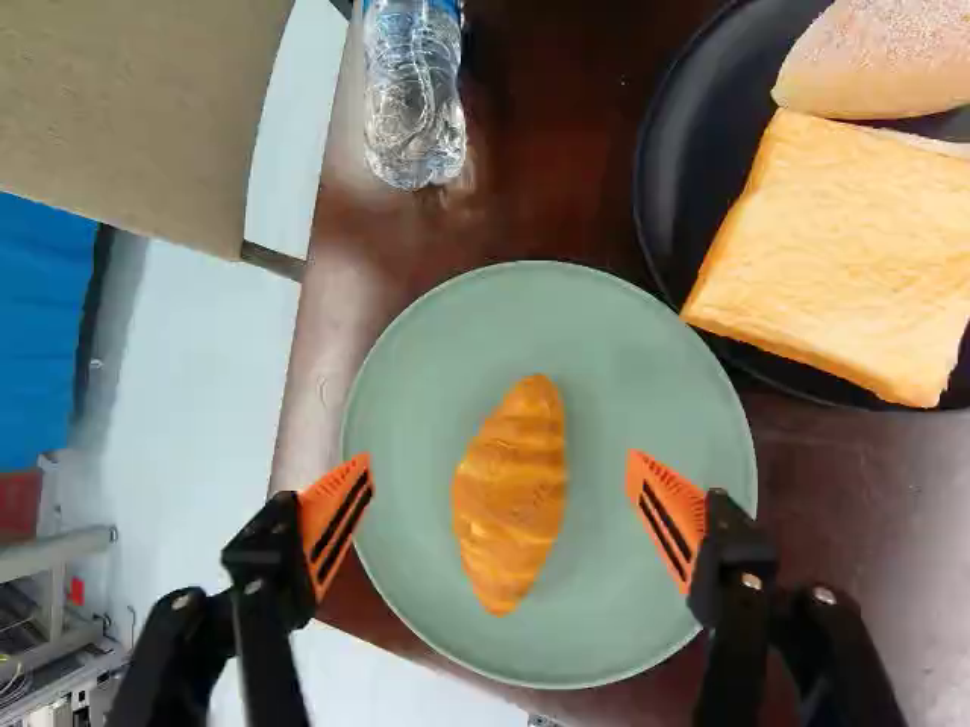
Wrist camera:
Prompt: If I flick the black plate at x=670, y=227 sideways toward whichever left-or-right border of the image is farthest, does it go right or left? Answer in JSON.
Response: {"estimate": "left"}

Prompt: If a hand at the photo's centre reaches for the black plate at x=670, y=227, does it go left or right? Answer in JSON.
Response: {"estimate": "right"}

